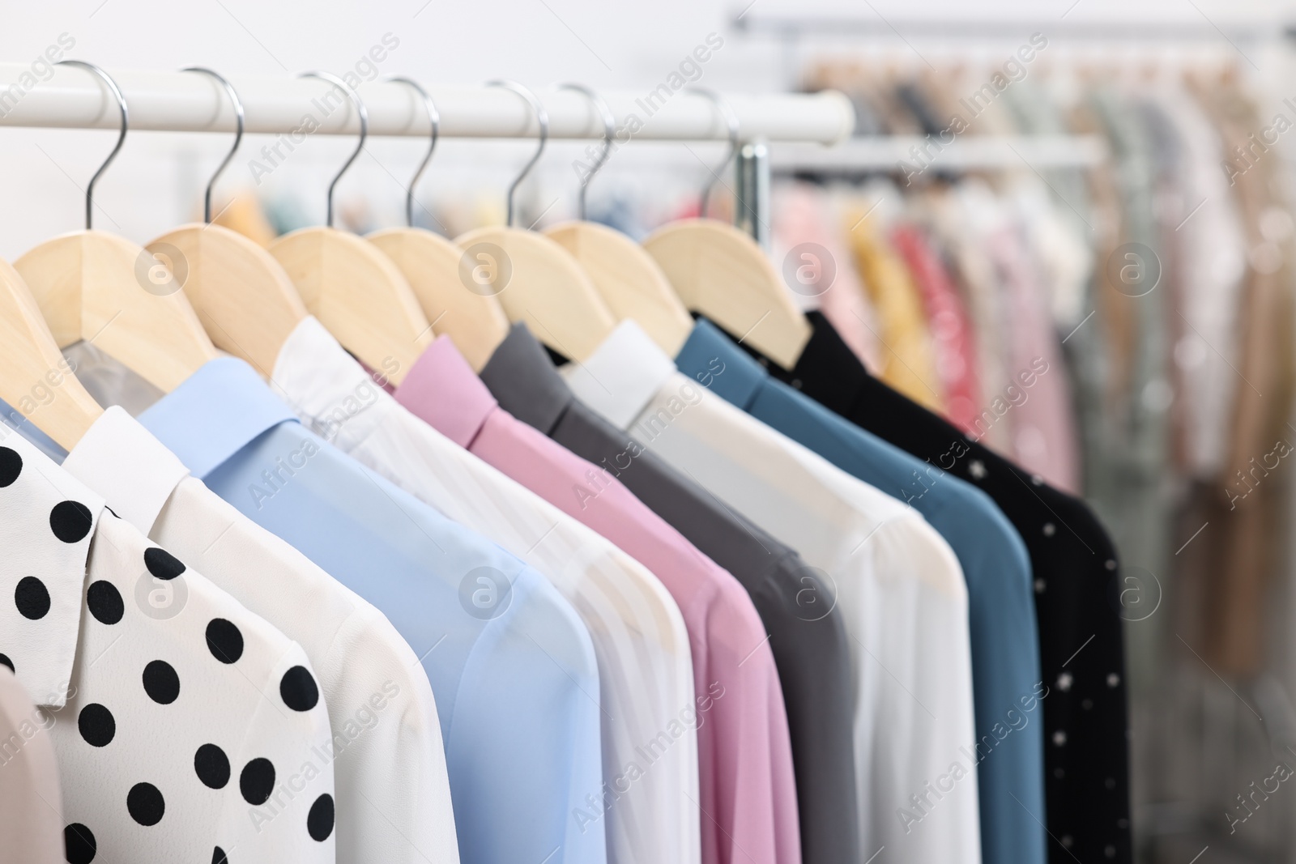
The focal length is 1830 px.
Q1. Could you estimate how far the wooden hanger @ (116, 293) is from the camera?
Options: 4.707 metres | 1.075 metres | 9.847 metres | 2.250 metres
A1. 1.075 metres

